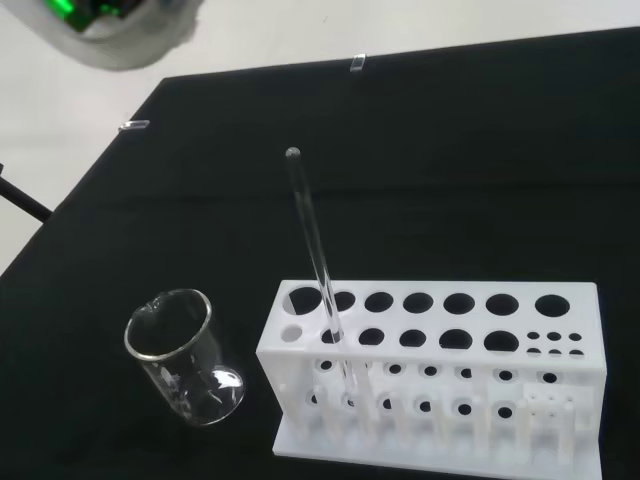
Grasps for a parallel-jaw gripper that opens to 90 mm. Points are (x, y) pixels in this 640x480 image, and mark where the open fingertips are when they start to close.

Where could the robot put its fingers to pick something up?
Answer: [[128, 377], [231, 315]]

